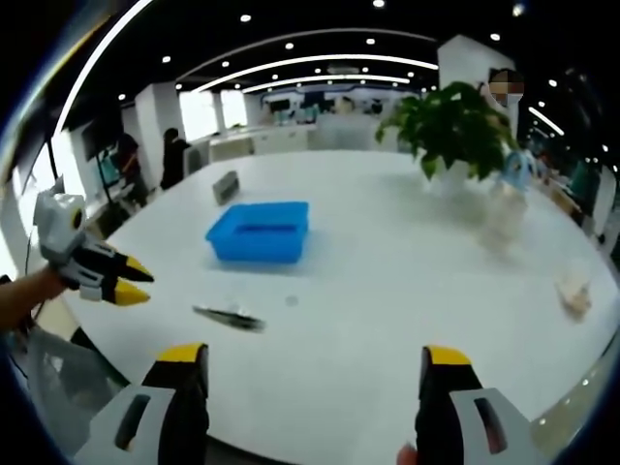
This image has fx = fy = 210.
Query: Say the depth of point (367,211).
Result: Roughly 44.8 cm from the viewpoint.
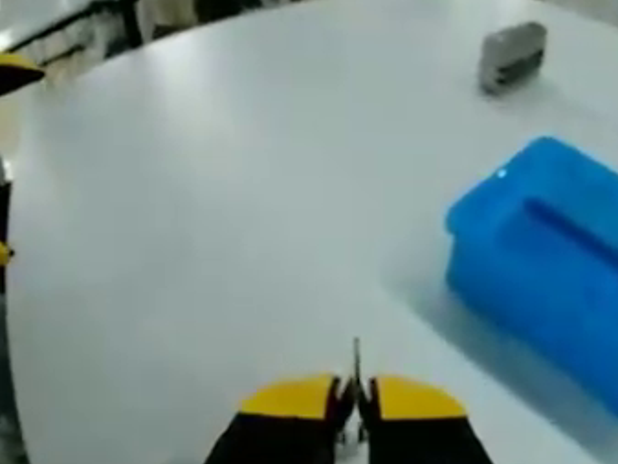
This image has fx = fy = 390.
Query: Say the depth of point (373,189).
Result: Roughly 28.2 cm from the viewpoint.
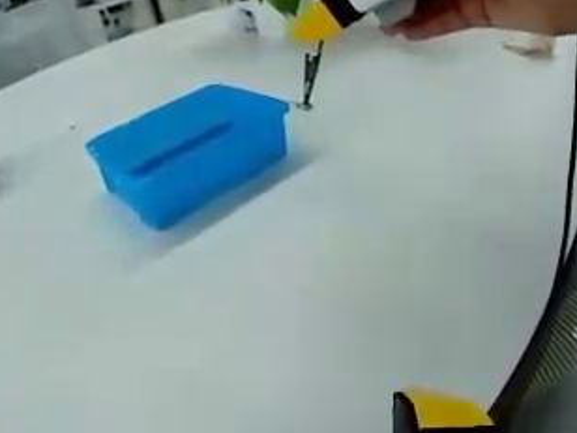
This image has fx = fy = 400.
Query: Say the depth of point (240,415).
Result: Roughly 19.4 cm from the viewpoint.
